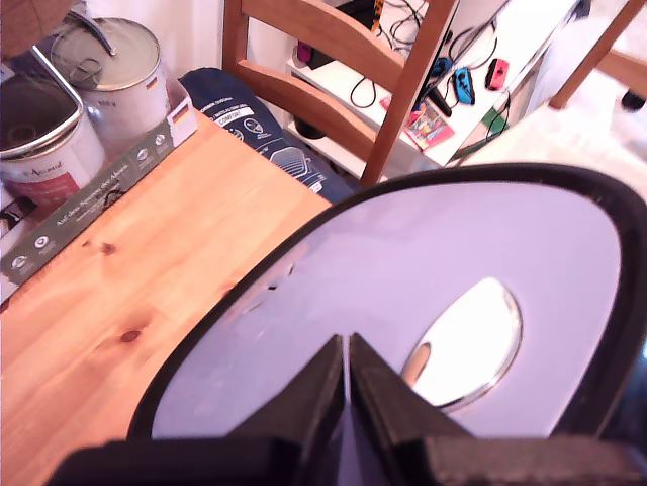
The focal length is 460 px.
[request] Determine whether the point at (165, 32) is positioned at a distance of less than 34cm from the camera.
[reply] Nope.
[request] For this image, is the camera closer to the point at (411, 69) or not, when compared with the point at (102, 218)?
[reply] Nope.
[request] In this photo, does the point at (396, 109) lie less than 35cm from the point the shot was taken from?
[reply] Nope.
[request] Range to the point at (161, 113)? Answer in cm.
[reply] The depth is 50.9cm.
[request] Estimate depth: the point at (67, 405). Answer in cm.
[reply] Around 42.7cm.
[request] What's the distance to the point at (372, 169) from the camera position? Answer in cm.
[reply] 81.2cm from the camera.
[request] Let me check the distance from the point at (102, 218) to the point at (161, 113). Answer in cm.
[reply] ~13.4cm
